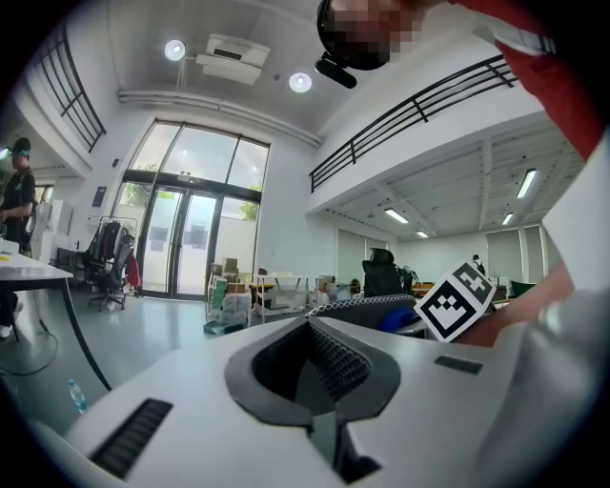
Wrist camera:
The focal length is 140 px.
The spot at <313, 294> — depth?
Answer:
3.3 m
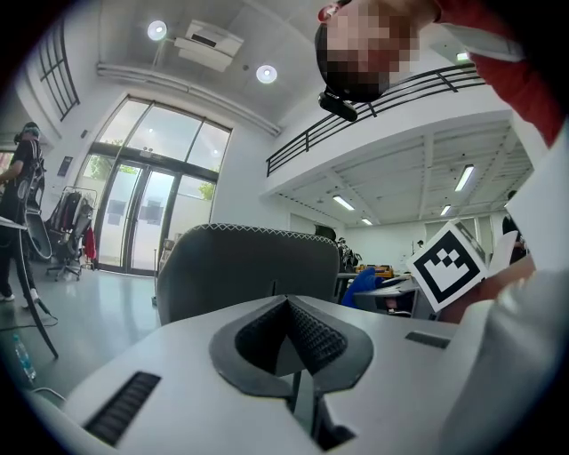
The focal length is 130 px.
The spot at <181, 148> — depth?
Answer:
2.7 m
